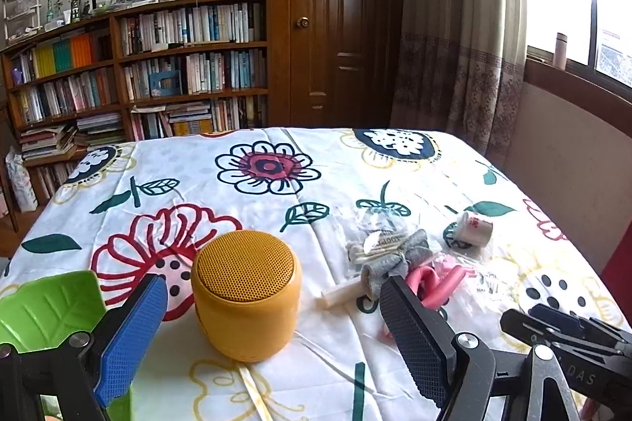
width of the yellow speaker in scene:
63 mm
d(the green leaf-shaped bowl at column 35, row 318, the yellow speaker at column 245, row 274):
209 mm
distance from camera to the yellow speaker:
174 mm
